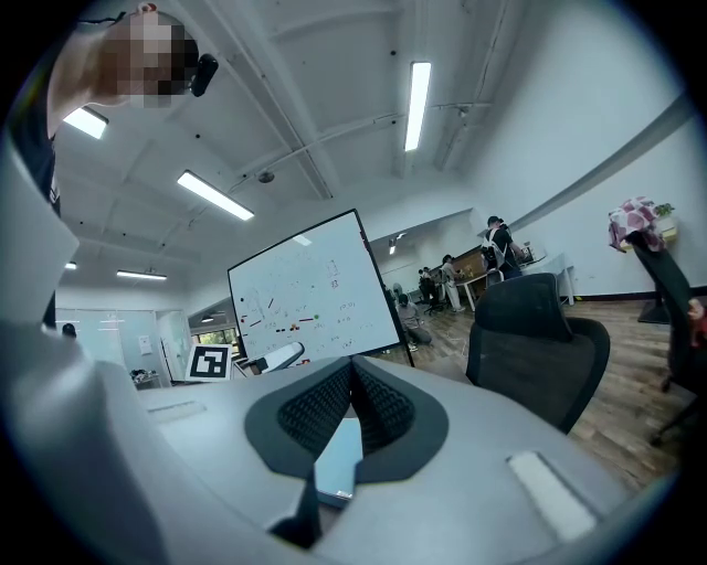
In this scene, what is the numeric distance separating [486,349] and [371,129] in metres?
3.04

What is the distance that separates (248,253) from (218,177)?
187.0 cm

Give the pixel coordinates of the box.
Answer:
(337, 457)

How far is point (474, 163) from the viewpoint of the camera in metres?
2.44

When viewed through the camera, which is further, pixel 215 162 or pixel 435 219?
pixel 435 219

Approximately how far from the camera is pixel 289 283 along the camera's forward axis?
1.12 metres

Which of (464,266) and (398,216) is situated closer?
(398,216)

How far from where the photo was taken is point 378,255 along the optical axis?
488.6 cm

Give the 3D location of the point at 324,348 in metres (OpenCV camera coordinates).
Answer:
(-0.187, 0.472, 1.024)

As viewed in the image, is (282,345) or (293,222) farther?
(293,222)

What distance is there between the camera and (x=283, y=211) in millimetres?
3522

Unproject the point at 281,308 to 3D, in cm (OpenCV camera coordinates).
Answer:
(-51.0, 23.5, 112.1)

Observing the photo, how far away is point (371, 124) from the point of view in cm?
162.0

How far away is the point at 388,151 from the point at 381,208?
1090 mm

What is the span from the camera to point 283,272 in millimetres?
1144

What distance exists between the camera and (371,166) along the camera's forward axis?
9.756ft

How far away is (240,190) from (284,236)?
1.29m

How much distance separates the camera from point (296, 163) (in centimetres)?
249.0
